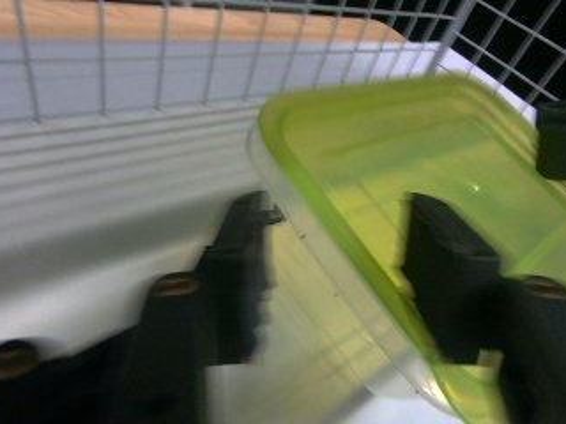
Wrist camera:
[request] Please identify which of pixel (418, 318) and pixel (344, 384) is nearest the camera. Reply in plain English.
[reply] That would be pixel (418, 318).
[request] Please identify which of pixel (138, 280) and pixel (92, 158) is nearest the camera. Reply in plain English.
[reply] That would be pixel (138, 280).
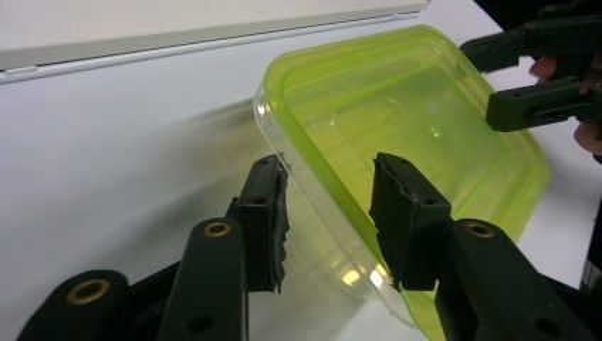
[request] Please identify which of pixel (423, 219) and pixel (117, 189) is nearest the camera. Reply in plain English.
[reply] That would be pixel (423, 219).
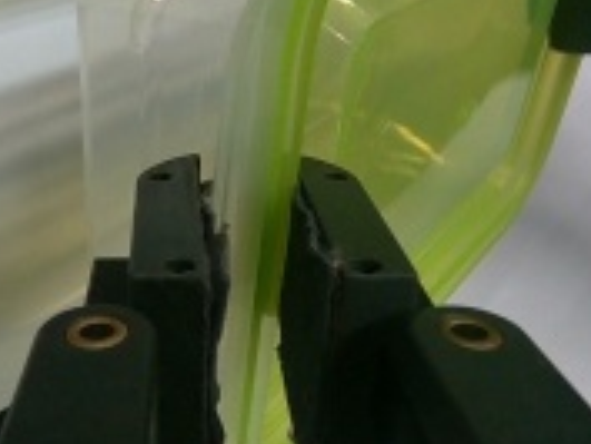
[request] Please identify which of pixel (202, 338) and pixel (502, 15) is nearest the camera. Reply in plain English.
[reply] That would be pixel (202, 338).
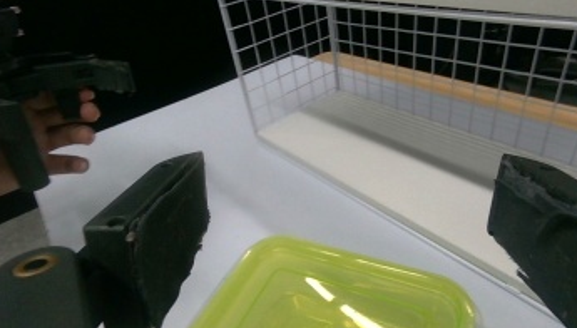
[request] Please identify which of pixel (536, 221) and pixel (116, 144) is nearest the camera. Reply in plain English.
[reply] That would be pixel (536, 221).
